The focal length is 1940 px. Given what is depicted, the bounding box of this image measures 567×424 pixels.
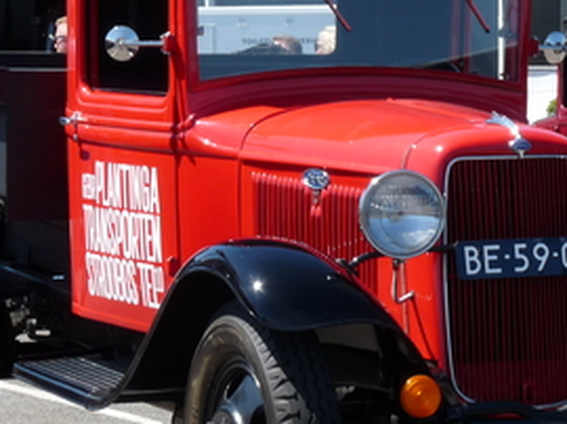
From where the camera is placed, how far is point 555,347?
5847mm

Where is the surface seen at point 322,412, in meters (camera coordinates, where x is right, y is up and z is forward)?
(0.11, -0.55, 5.34)

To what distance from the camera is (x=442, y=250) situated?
5.66m

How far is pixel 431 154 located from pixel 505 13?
1.62 m

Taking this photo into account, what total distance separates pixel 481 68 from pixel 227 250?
5.55ft

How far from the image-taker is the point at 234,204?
6467 millimetres

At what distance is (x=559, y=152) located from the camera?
582cm

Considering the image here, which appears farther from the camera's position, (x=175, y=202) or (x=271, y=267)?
(x=175, y=202)

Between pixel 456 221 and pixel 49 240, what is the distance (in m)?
2.91

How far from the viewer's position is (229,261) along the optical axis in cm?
575

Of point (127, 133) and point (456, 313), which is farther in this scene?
point (127, 133)

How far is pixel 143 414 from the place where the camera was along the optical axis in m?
9.57

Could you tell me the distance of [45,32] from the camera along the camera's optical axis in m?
46.0

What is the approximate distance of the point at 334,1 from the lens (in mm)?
6883

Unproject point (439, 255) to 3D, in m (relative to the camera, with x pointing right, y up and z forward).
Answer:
(0.46, -0.13, 5.69)

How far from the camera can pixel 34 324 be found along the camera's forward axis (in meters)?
8.16

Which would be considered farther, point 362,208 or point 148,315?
point 148,315

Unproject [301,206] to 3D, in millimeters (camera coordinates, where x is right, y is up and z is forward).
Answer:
(57, 17, 6158)

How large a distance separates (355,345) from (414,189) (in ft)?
1.68

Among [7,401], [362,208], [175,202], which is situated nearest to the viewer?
[362,208]

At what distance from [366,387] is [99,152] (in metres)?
1.91

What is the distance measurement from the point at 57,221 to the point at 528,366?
261 cm

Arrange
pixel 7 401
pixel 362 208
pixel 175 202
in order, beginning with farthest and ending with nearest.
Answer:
pixel 7 401
pixel 175 202
pixel 362 208
